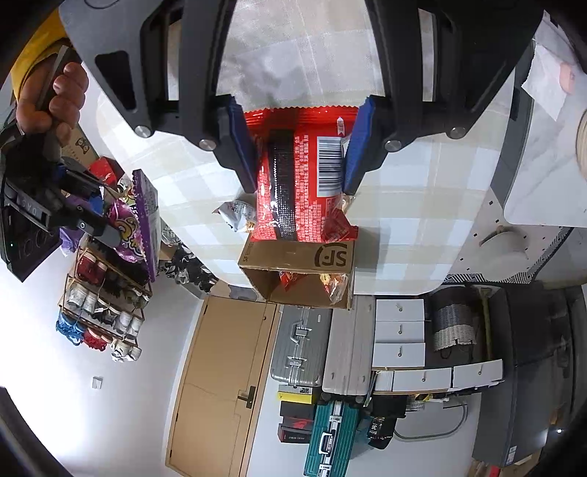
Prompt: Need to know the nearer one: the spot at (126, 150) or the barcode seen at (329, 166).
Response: The barcode seen at (329, 166).

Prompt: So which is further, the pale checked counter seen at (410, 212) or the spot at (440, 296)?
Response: The spot at (440, 296).

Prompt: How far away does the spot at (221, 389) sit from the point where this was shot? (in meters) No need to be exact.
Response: 2.0 m.

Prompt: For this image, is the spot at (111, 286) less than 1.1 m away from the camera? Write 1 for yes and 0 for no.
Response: 0

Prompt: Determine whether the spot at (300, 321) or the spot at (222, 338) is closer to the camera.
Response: The spot at (300, 321).

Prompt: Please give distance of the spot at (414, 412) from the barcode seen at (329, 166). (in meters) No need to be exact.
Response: 2.2 m.

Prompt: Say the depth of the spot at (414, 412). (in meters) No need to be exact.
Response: 1.4 m.

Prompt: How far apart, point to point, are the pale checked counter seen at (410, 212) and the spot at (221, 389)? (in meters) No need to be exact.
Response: 2.6 m.

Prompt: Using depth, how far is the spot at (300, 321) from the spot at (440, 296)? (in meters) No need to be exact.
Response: 1.2 m.

